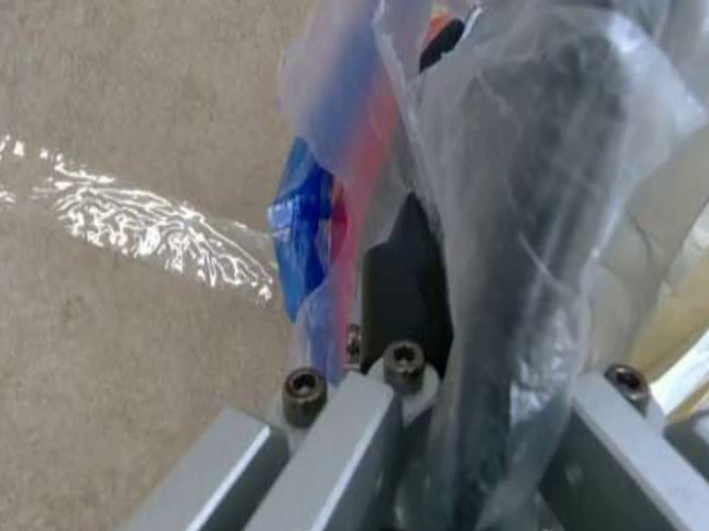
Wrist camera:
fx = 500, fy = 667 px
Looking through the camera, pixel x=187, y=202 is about 40.3 centimetres away.
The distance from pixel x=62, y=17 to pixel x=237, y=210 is 17.8 centimetres.
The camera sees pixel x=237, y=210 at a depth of 41.0 centimetres.
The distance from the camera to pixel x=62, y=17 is 39.8 centimetres.
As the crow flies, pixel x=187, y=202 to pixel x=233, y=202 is 3.5 centimetres.
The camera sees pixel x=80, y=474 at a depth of 37.7 centimetres.
